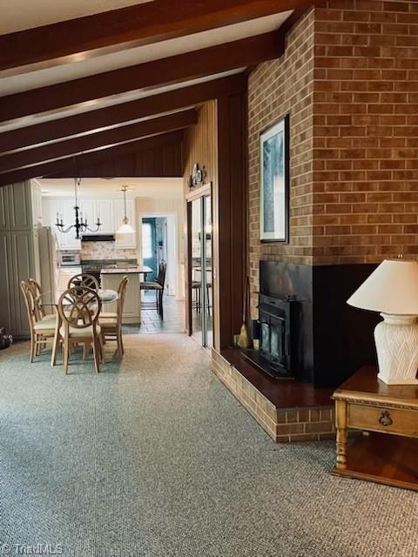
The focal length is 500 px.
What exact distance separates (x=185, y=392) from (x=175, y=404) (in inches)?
12.6

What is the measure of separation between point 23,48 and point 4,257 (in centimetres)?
493

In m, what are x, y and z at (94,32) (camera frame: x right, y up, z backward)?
(-0.66, 1.42, -2.85)

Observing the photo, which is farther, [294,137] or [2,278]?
[2,278]

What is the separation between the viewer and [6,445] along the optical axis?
3375mm

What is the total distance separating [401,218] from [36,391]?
11.5ft

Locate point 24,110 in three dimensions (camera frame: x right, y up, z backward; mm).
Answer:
(-1446, 1316, -3895)

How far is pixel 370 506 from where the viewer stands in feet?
8.29

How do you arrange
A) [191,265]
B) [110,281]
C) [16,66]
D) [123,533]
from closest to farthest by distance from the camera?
[123,533]
[16,66]
[191,265]
[110,281]

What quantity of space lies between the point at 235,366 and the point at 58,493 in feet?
6.52

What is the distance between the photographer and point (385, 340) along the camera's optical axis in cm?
294

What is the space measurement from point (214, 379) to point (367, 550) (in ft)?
9.15

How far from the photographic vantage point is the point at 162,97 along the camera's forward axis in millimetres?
5020

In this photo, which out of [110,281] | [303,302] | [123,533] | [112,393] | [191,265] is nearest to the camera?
[123,533]

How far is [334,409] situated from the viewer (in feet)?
10.5

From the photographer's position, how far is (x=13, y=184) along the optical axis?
7.12 m

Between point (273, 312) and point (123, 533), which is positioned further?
point (273, 312)

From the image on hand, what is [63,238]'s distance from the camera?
11359mm

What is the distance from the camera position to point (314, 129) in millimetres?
3496

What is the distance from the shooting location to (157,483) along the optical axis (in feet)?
9.17

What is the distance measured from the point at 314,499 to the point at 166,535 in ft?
2.67

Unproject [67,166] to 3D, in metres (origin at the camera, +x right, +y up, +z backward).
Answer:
(-2.06, 1.63, -7.21)
